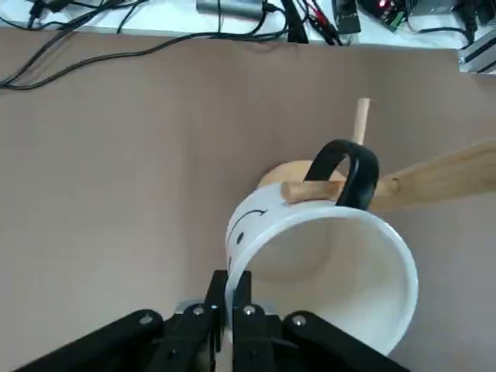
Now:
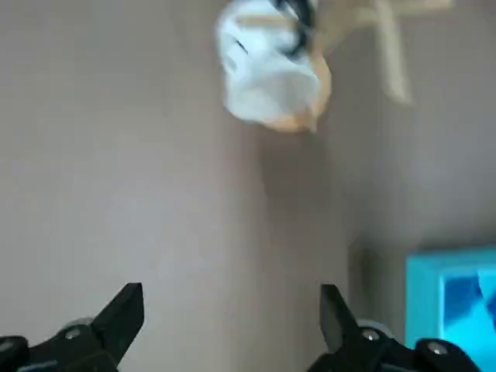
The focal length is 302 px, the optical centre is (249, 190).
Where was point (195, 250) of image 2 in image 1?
out of view
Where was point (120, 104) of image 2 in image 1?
[107, 231]
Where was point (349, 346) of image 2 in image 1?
on the gripper
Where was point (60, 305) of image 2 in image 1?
out of view
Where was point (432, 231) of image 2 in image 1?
out of view
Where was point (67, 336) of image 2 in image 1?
on the gripper
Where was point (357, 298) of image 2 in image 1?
out of view
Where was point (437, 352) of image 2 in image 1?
on the gripper
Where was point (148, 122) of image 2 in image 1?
[138, 257]
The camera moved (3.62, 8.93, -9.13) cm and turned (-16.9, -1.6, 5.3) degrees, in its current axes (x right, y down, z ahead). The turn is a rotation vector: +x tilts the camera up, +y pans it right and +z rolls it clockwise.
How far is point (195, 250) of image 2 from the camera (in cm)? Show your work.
Match in image 1: out of view, so can't triangulate
Estimated depth ≈ 50.2 cm
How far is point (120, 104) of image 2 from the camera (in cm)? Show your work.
Match in image 1: (107, 231)
Lens distortion: small
With the camera's turn undone = (107, 231) rotated by (16.9, 1.6, -5.3) degrees = (118, 154)
Parallax in y = 154 - 104 = 50 px
Pixels from centre = 154 - 190 = -36 px
Depth = (focal length * move down - pixels from centre * move ahead) / parallax = (302 * 8.93 - (-36) * (-9.13)) / 50 = (2696.86 - 328.68) / 50 = 2368.18 / 50 = 47.4 cm
